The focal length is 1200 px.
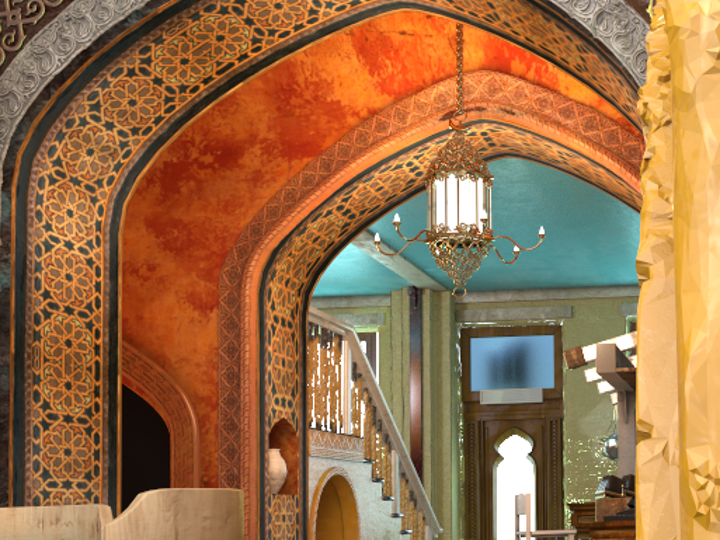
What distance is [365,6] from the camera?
8229mm

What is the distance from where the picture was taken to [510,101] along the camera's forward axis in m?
10.1

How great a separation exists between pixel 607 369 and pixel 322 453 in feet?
9.43

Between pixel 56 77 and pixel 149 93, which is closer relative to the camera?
pixel 56 77

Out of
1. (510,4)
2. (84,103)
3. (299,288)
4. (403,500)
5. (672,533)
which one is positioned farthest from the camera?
(403,500)

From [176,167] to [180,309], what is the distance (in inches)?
46.1

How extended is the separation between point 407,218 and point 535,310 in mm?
4388

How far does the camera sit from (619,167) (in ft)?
31.9

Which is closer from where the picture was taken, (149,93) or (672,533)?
(672,533)

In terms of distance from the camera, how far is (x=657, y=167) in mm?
767

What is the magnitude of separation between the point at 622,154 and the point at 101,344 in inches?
164

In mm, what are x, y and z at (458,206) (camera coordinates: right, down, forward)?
(674, -463, 8986)

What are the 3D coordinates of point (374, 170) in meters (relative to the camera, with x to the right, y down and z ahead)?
(0.11, -0.82, 10.64)

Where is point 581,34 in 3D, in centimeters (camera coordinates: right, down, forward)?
(117, -131, 682)

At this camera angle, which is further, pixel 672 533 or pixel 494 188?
pixel 494 188

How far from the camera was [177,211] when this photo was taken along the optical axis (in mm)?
10898

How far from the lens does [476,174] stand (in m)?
9.06

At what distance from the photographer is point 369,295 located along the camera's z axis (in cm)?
1850

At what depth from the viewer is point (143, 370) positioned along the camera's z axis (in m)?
10.7

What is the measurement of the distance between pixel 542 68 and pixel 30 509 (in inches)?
252

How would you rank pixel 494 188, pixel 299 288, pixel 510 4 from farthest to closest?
pixel 494 188 → pixel 299 288 → pixel 510 4

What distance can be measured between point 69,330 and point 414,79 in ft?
12.1

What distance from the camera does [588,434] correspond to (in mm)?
17153
